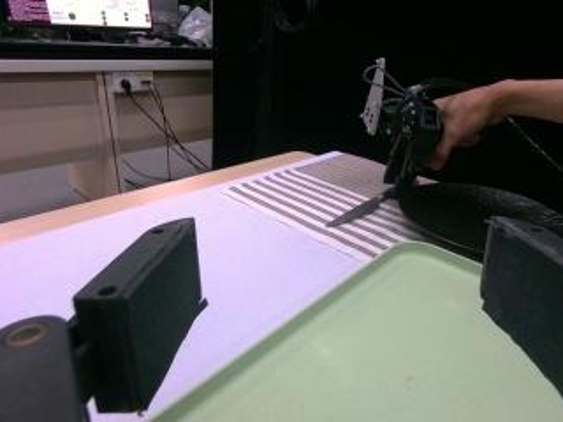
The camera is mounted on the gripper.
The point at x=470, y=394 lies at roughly 9.5 inches from the camera.
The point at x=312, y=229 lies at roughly 17.7 inches from the camera.
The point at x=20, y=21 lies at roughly 57.7 inches from the camera.
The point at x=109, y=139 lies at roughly 65.5 inches from the camera.
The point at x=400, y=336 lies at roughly 11.4 inches from the camera.
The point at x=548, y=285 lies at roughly 2.9 inches from the camera.
